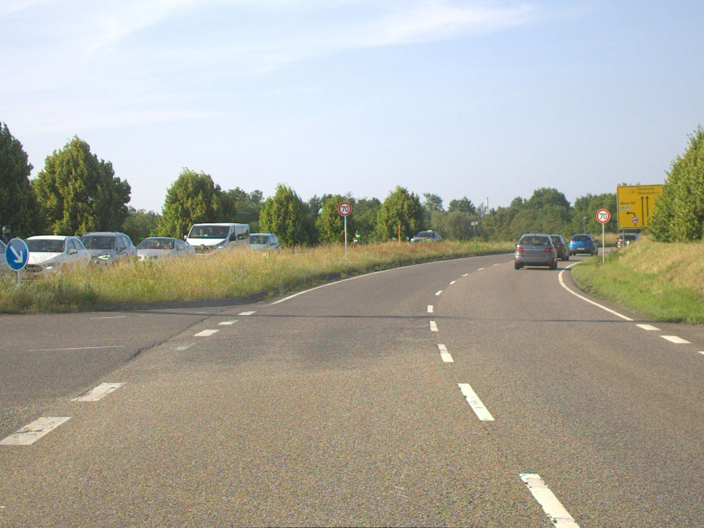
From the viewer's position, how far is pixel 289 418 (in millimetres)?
12536

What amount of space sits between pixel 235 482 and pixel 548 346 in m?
12.4

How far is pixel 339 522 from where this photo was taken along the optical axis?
26.5ft

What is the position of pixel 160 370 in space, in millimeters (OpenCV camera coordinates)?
(-2136, 1184, 16817)

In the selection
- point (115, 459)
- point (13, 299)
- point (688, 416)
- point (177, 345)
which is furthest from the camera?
point (13, 299)

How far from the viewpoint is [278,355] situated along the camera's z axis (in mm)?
19092

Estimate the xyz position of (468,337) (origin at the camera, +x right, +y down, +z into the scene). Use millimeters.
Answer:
(1773, 1105, 22905)

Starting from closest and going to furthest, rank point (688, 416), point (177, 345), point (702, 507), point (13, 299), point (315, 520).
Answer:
point (315, 520), point (702, 507), point (688, 416), point (177, 345), point (13, 299)

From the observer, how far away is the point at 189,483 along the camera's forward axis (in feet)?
30.4

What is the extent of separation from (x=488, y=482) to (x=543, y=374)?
25.4 feet

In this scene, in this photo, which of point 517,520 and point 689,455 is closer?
point 517,520

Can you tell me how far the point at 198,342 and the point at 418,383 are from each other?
629cm

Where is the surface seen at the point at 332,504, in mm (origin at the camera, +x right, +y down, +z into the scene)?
(-110, 1354, 8539)

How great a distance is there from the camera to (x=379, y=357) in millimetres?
18988

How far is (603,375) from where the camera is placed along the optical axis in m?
16.8

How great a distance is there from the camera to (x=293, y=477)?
31.3ft

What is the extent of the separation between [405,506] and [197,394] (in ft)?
19.9

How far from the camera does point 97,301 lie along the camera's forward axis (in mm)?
28737

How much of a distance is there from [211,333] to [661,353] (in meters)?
6.94

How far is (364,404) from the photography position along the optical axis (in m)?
13.6

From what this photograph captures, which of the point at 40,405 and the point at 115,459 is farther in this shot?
the point at 40,405

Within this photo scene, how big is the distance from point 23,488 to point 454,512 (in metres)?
2.62
